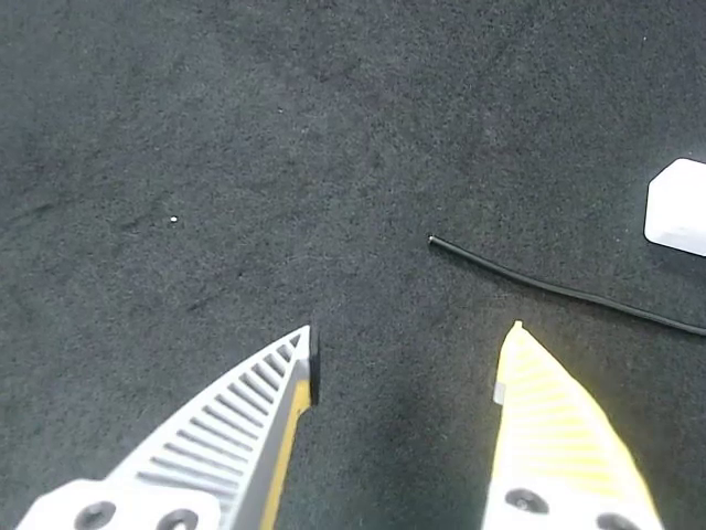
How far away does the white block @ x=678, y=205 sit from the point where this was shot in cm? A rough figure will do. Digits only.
19

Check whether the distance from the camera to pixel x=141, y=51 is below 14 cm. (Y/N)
N

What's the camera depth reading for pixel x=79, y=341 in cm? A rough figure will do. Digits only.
17

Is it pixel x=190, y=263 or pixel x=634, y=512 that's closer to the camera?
pixel x=634, y=512

